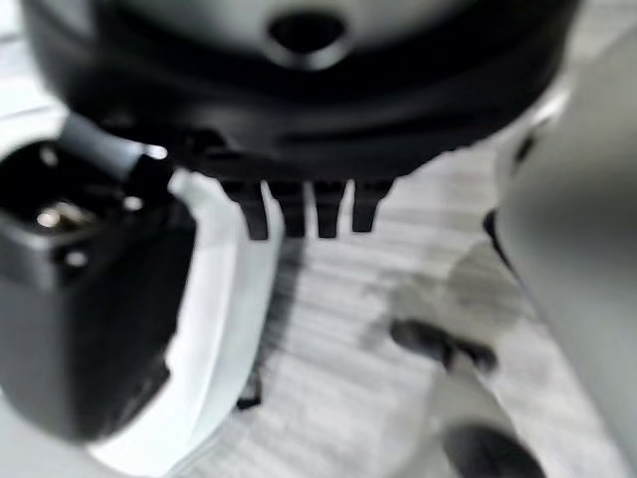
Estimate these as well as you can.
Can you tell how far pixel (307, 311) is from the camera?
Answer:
0.759 m
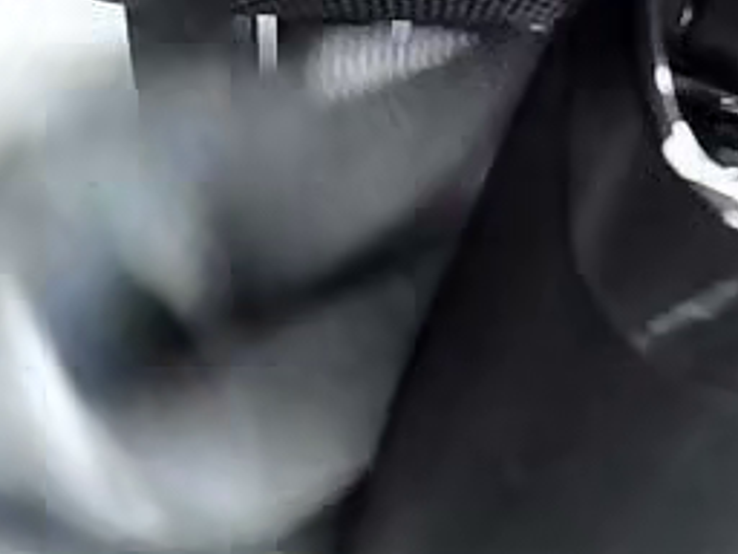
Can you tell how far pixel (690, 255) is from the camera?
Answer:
0.064 m
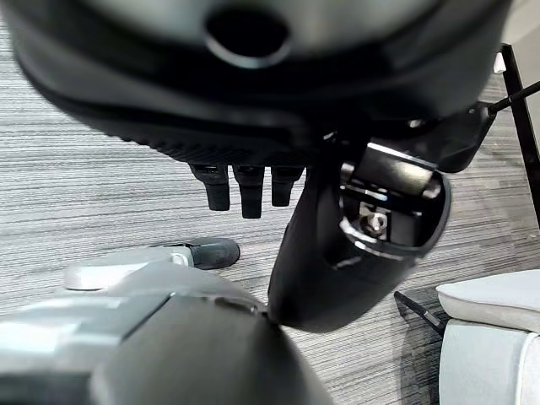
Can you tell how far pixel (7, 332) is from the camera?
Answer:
0.091 m
